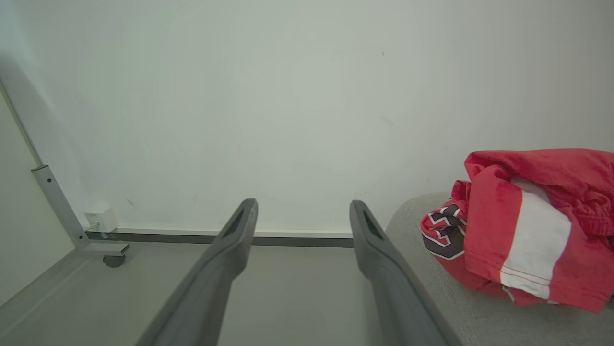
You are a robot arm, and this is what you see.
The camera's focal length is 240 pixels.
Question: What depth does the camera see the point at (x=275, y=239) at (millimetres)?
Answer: About 833 millimetres

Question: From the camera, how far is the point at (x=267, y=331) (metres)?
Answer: About 0.577 metres

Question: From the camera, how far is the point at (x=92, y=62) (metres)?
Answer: About 0.641 metres

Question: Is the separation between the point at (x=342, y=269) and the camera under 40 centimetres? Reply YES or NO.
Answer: NO

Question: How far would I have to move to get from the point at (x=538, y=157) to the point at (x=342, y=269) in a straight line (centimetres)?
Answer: About 59.8 centimetres

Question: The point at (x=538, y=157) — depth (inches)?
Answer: About 8.6 inches

